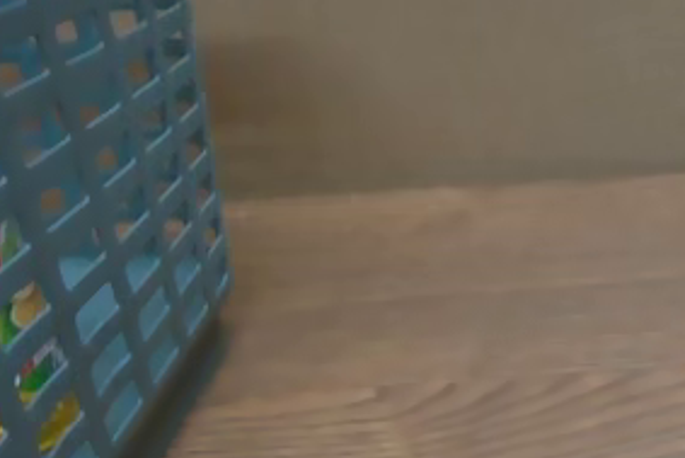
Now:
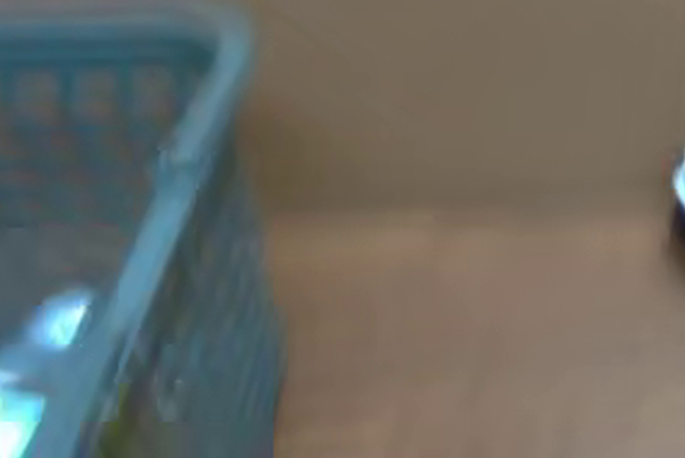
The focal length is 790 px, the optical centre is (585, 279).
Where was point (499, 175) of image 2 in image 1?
[532, 126]
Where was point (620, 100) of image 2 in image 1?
[678, 11]
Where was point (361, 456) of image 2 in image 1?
[323, 424]
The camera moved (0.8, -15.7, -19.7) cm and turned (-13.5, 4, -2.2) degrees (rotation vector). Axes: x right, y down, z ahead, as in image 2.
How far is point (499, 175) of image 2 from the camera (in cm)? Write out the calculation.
Match in image 1: (532, 126)
Lens distortion: small
Corrected for the turn = (532, 126) rotated by (13.5, -4, 2.2) degrees = (480, -86)
Shift in y = -86 - 175 = -261 px
Pixels from centre = -86 - 279 = -365 px
Depth = (focal length * move down - pixels from centre * move ahead) / shift = (790 * (-15.7) - (-365) * (-19.7)) / (-261) = (-12403 - 7190.5) / (-261) = -19593.5 / (-261) = 75.1 cm
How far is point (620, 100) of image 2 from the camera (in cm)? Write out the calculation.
Match in image 1: (678, 11)
Lens distortion: small
Corrected for the turn = (678, 11) rotated by (13.5, -4, 2.2) degrees = (645, -213)
Shift in y = -213 - 100 = -313 px
Pixels from centre = -213 - 279 = -492 px
Depth = (focal length * move down - pixels from centre * move ahead) / shift = (790 * (-15.7) - (-492) * (-19.7)) / (-313) = (-12403 - 9692.4) / (-313) = -22095.4 / (-313) = 70.6 cm
